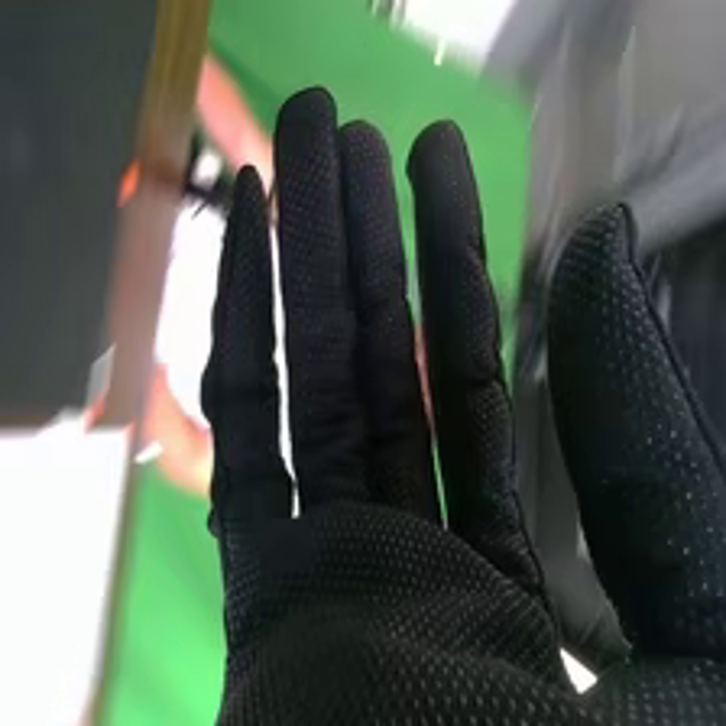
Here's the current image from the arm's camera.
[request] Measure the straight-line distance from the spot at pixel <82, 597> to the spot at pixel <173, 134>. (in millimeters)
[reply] 266 millimeters.
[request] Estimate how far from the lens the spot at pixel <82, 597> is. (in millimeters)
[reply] 300 millimeters.
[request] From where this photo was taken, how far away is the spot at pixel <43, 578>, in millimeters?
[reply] 241 millimeters.
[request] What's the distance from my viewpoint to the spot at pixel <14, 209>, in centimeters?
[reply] 18.8 centimeters.
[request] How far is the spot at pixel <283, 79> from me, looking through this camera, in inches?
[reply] 48.3 inches.
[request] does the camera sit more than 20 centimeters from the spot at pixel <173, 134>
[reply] Yes.
